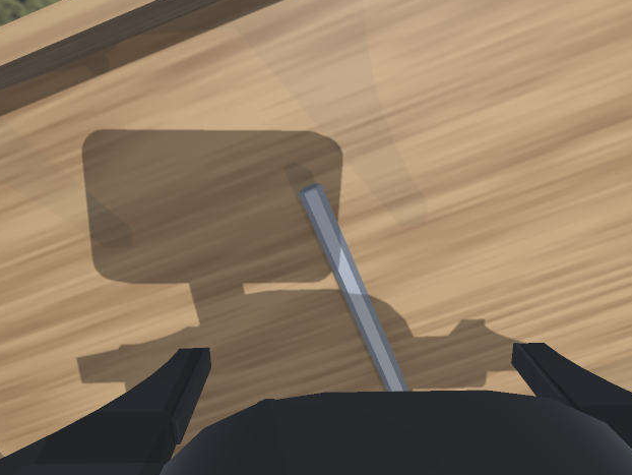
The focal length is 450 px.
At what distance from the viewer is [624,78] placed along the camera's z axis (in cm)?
11.6

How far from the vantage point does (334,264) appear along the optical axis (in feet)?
0.411

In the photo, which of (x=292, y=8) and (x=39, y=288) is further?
(x=39, y=288)

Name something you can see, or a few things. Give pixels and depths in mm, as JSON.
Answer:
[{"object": "tray", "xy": [217, 235], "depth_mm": 126}]

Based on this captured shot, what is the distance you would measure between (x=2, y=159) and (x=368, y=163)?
0.096 meters

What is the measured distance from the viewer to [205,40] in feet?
0.358

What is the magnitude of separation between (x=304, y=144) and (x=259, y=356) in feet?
0.219

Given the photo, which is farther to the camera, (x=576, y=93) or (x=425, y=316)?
(x=425, y=316)

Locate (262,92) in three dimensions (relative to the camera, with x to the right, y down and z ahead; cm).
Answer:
(-1.3, -3.7, 11.4)

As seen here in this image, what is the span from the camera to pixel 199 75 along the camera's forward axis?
0.367 ft

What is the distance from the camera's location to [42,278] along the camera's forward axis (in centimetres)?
12.9

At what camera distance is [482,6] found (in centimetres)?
10.9

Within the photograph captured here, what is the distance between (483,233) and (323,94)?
2.35 inches

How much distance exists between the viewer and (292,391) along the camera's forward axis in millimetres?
146

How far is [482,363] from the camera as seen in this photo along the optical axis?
5.71 inches

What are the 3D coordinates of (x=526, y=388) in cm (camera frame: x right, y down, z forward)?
(7.0, 5.0, 14.9)

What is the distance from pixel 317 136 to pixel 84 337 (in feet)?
0.301

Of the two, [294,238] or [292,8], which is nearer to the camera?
[292,8]
